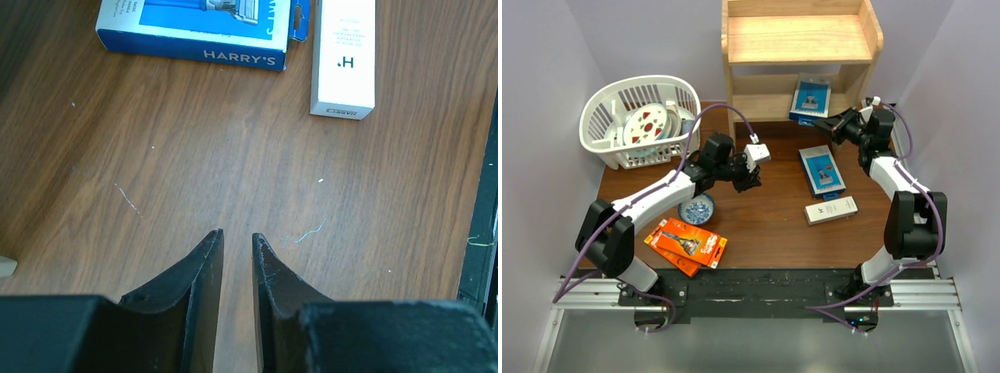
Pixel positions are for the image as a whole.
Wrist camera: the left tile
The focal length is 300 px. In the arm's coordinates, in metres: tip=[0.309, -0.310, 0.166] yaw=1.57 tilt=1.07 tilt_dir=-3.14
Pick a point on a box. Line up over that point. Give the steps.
Box: at (343, 58)
Going straight down, the gripper lands at: (244, 248)
Offset right in the picture ≈ 0.099 m
Offset up in the picture ≈ 0.184 m
Picture right, in the arm's axes = (cos(yaw), sin(yaw)) = (cos(1.57), sin(1.57)) = (0.001, 1.000)
Picture up, in the arm's axes = (-sin(yaw), cos(yaw)) = (-1.000, 0.001)
Move = offset right * picture right + offset up * picture up = 0.099 * (0.001, 1.000) + 0.184 * (-1.000, 0.001) = (-0.184, 0.099) m
Goal = tip + move = (0.309, -0.310) + (-0.184, 0.099) = (0.125, -0.211) m
Length of the move = sqrt((-0.184)^2 + 0.099^2) = 0.209 m
Lined up before moving (within 0.02 m)? 0.209 >= 0.02, so no
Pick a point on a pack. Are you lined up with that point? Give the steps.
Pack: at (198, 31)
Going straight down, the gripper lands at: (244, 248)
Offset right in the picture ≈ -0.045 m
Offset up in the picture ≈ 0.209 m
Picture right, in the arm's axes = (cos(yaw), sin(yaw)) = (cos(1.57), sin(1.57)) = (0.001, 1.000)
Picture up, in the arm's axes = (-sin(yaw), cos(yaw)) = (-1.000, 0.001)
Move = offset right * picture right + offset up * picture up = -0.045 * (0.001, 1.000) + 0.209 * (-1.000, 0.001) = (-0.209, -0.045) m
Goal = tip + move = (0.309, -0.310) + (-0.209, -0.045) = (0.100, -0.355) m
Length of the move = sqrt((-0.209)^2 + (-0.045)^2) = 0.214 m
Lined up (within 0.02 m)? 0.214 >= 0.02, so no
